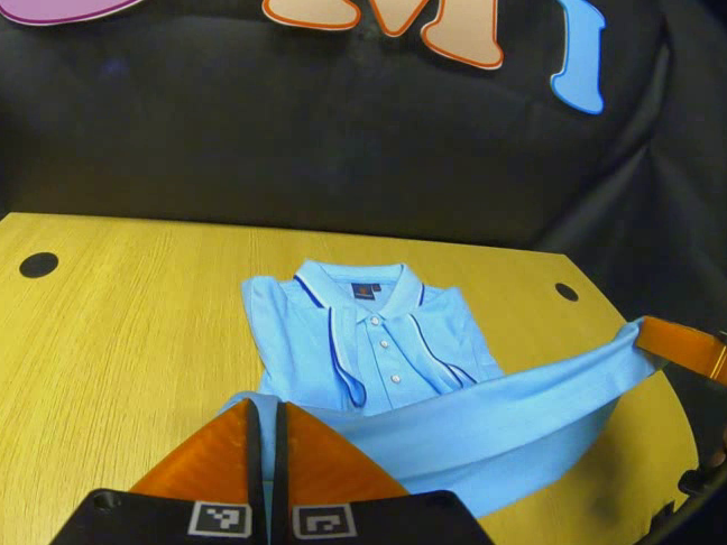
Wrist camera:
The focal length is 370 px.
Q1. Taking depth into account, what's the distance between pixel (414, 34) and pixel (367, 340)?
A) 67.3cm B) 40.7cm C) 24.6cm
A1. B) 40.7cm

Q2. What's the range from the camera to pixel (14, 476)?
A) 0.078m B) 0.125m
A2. B) 0.125m

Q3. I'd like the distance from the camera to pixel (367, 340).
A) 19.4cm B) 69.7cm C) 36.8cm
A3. C) 36.8cm

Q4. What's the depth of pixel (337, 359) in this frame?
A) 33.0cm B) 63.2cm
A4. A) 33.0cm

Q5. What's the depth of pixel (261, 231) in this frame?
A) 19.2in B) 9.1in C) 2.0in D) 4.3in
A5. A) 19.2in

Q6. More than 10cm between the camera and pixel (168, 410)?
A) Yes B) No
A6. A) Yes

